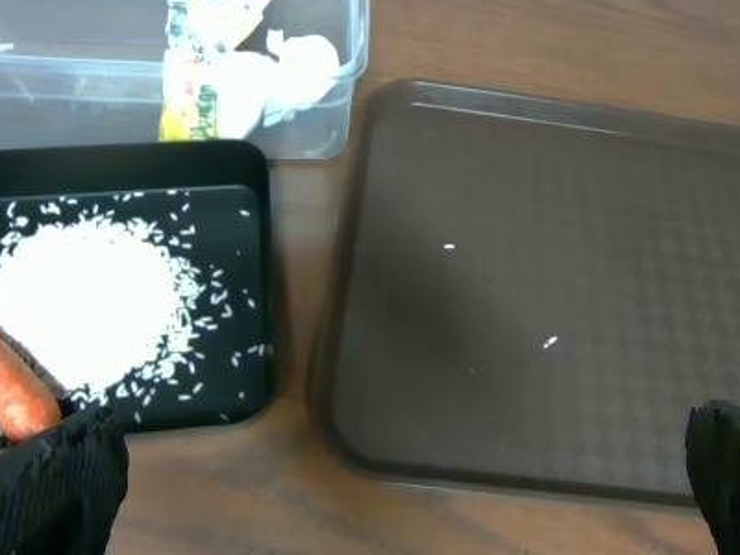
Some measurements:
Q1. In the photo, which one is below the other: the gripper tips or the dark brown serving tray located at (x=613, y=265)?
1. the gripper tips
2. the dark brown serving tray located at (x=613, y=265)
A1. 1

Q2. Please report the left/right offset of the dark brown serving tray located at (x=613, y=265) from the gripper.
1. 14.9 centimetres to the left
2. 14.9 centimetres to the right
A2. 2

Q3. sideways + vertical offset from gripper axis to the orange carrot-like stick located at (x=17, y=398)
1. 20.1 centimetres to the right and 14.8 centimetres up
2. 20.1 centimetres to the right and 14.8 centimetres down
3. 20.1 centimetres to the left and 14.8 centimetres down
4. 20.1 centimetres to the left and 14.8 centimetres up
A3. 3

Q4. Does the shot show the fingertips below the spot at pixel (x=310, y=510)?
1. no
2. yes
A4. 1

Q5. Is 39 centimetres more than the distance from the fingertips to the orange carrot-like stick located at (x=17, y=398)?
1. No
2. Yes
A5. 2

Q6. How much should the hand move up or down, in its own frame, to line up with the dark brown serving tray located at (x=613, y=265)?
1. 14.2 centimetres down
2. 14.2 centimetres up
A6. 1

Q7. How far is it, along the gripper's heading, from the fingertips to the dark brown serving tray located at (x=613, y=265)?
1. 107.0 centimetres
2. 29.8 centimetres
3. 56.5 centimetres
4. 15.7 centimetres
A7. 2

